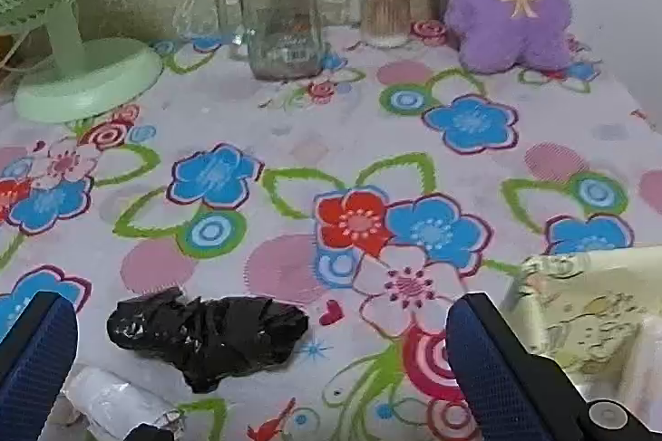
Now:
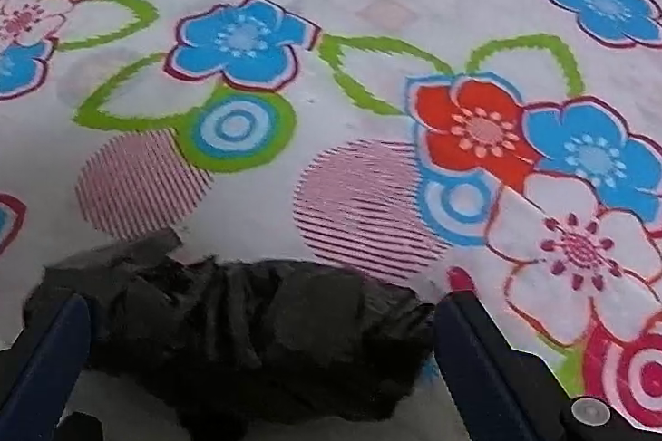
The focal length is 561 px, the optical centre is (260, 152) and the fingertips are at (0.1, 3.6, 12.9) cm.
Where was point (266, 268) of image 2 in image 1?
[224, 300]
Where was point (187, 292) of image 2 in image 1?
[186, 311]
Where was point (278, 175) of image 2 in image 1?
[236, 258]
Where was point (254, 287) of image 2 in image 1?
[218, 309]
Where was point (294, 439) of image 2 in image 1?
[243, 383]
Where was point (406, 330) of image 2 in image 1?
[286, 321]
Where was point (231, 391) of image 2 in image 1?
[209, 356]
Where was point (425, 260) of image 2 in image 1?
[315, 297]
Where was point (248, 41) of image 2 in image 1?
[218, 176]
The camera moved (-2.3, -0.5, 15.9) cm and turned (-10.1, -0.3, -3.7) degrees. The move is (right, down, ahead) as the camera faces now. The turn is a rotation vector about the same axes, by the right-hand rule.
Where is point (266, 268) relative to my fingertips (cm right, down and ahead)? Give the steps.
Same point in image 1: (224, 300)
Lens distortion: small
Without the rotation = (224, 300) rotated by (10.1, 0.3, 3.7) degrees = (222, 196)
Shift in y = 196 - 268 = -72 px
Pixels from centre = 196 - 152 = 44 px
Depth = (focal length * move down - pixels from centre * move ahead) / shift = (561 * (-0.5) - 44 * 15.9) / (-72) = (-280.5 - 699.6) / (-72) = -980.1 / (-72) = 13.6 cm
Right of the camera = (x - centre x) * depth / focal length = (266 - 260) * 13.6 / 561 = 0.1 cm
Down from the camera = (y - centre y) * depth / focal length = (268 - 152) * 13.6 / 561 = 2.8 cm
From the fingertips = (right, down, depth) - fingertips = (0.1, 2.8, 13.6) - (0.1, 3.6, 12.9) = (0.0, -0.8, 0.7) cm
Is that point where the fingertips would close? maybe
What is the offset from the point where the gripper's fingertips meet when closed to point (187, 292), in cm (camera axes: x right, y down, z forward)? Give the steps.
Same point in image 1: (186, 311)
Lens distortion: too large to triangulate
Estimated depth: about 13.5 cm
Right of the camera = (x - centre x) * depth / focal length = (187 - 260) * 13.5 / 561 = -1.8 cm
Down from the camera = (y - centre y) * depth / focal length = (292 - 152) * 13.5 / 561 = 3.4 cm
From the fingertips = (right, down, depth) - fingertips = (-1.8, 3.4, 13.5) - (0.1, 3.6, 12.9) = (-1.9, -0.2, 0.6) cm
Is that point where the fingertips would close? maybe
